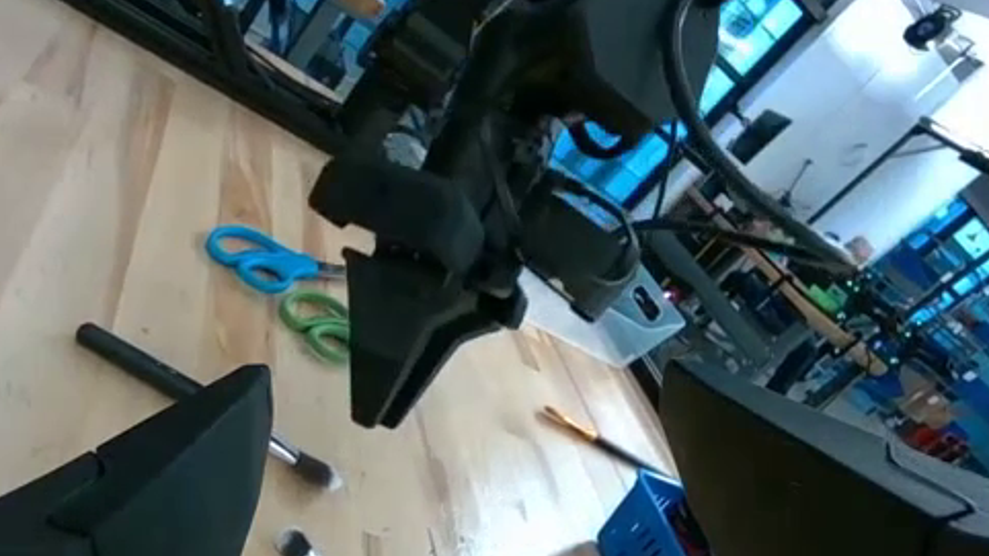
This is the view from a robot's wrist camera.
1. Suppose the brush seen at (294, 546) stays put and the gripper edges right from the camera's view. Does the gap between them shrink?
no
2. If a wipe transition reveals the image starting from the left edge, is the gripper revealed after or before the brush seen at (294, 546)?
after
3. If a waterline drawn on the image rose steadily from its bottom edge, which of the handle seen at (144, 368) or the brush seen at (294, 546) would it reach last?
the handle
